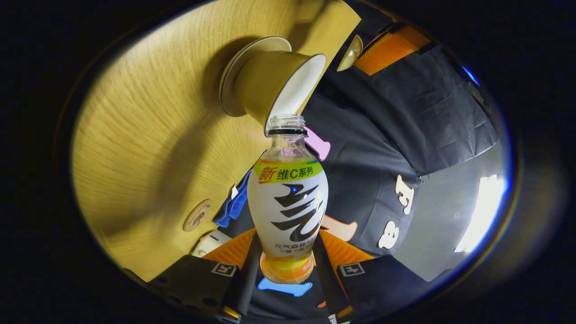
The range from the camera to the point at column 391, row 94 is sixty-four centimetres.
The z-distance from the camera to the point at column 274, row 206 is eight centimetres.
The scene depth at the point at column 265, row 160 is nine centimetres.
The camera is separated from the point at column 384, row 228 by sixty-one centimetres.
The segment joining the point at column 274, row 206 and the point at column 391, row 94 has a length of one hundred three centimetres.
